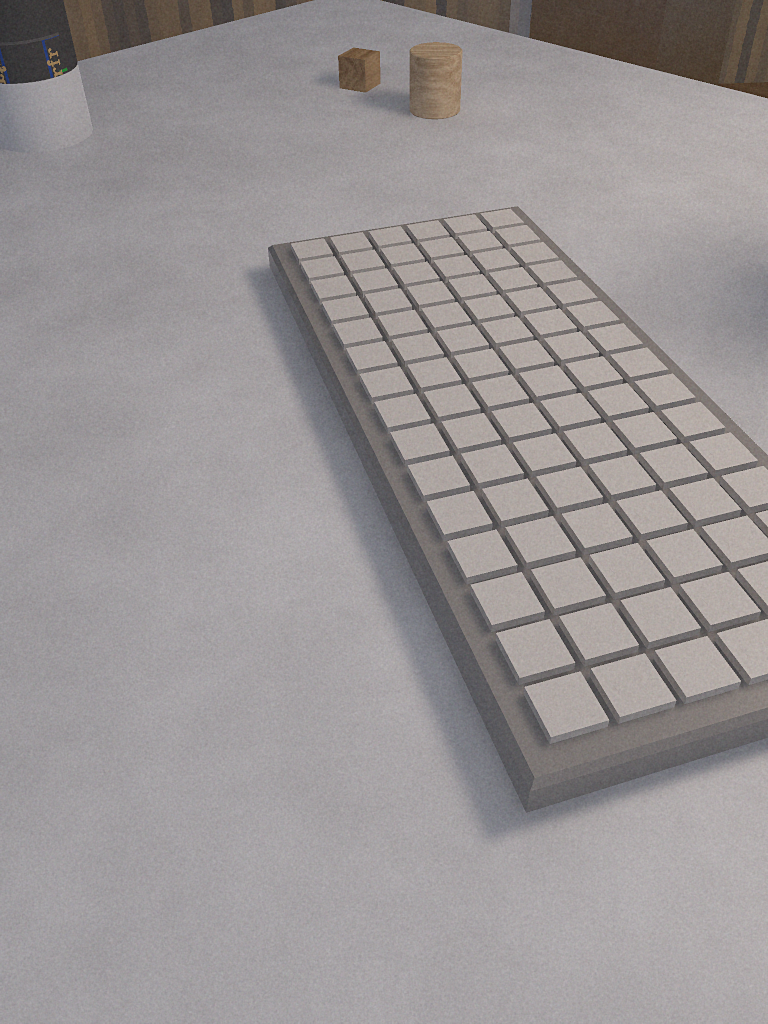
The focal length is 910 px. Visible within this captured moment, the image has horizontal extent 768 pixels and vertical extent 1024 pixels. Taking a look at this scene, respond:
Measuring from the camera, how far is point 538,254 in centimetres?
41.0

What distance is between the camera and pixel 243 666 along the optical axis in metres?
0.263

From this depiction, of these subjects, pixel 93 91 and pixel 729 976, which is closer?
pixel 729 976

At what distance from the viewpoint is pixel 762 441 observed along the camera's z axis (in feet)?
1.099

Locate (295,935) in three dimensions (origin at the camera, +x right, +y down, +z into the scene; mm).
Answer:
(-20, 97, 206)

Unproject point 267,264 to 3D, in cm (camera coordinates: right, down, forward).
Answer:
(-5.7, -12.1, 44.4)

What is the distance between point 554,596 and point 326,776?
8.1cm

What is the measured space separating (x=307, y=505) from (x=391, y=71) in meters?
0.470

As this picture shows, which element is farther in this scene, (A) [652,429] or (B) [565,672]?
(A) [652,429]

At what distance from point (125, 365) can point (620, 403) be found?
0.203 m

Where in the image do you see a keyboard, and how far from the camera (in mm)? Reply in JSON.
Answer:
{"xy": [548, 494], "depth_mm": 290}

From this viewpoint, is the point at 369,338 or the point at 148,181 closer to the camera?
the point at 369,338

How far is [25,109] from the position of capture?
539 mm

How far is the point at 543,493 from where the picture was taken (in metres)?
0.294

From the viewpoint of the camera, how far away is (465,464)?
0.997 feet

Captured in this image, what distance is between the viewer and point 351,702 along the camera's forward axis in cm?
25.3

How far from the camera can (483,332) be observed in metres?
0.367

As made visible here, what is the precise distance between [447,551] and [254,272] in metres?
0.222
